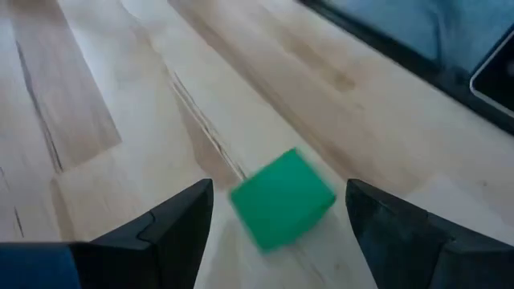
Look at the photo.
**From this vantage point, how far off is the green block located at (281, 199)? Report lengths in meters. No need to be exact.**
0.11 meters

